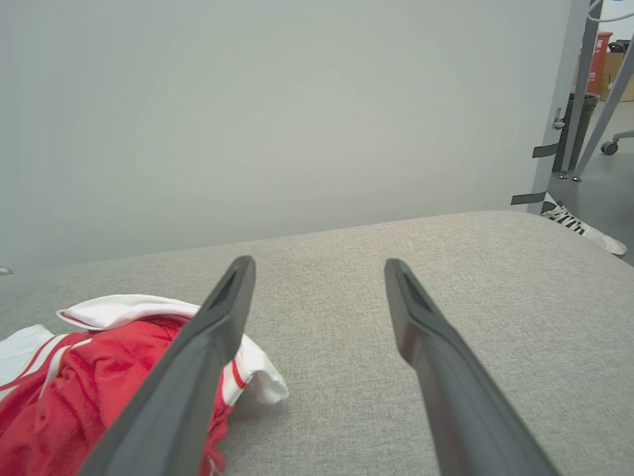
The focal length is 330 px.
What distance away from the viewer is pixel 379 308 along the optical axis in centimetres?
28.1

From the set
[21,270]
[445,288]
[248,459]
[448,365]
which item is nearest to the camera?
[448,365]

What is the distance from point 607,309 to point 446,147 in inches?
13.62

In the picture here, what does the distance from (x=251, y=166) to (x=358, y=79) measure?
0.221 meters

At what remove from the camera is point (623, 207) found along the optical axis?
3.637 feet

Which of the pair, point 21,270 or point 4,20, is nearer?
point 4,20

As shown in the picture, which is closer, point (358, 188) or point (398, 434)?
point (398, 434)

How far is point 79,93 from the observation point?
492mm

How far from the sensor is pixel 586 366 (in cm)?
22.0

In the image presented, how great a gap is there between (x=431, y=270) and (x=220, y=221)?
41.6 cm

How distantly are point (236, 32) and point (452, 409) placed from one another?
20.75 inches

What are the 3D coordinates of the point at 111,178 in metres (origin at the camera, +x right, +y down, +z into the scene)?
(-0.368, -0.106, 0.567)

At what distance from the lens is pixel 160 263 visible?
1.247 ft

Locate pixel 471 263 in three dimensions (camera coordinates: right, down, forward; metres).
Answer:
(0.154, 0.025, 0.329)

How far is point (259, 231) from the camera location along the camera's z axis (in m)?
0.621

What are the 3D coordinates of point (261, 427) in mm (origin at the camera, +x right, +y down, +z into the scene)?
(-34, 117, 200)

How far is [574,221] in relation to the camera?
2.288 feet

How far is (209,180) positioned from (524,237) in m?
0.480

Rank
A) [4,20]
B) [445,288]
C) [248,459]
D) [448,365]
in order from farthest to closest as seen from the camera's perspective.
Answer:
1. [4,20]
2. [445,288]
3. [248,459]
4. [448,365]

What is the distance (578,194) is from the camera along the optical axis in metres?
1.227

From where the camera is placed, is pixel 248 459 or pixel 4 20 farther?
pixel 4 20

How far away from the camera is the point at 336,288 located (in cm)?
31.0

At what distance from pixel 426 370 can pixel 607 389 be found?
21.7 cm
